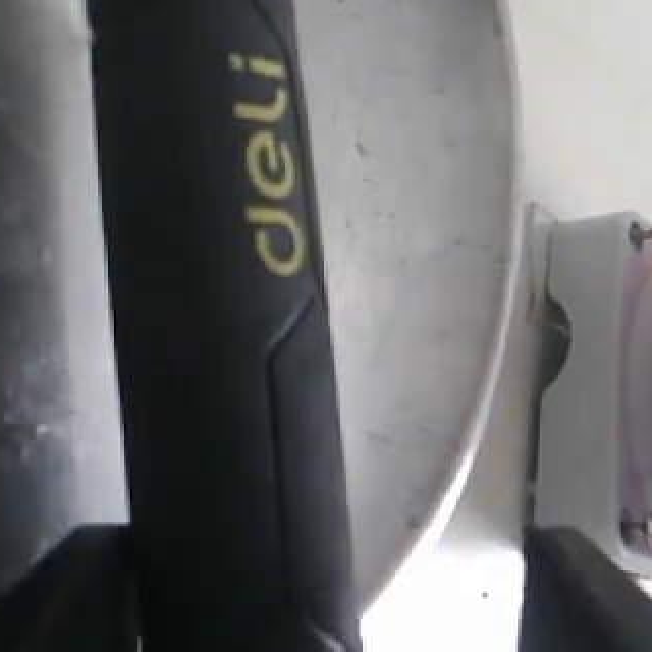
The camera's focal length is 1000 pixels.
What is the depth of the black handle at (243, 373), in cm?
10.7
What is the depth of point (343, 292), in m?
0.18
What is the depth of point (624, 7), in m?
0.30
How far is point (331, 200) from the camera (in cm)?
18.7
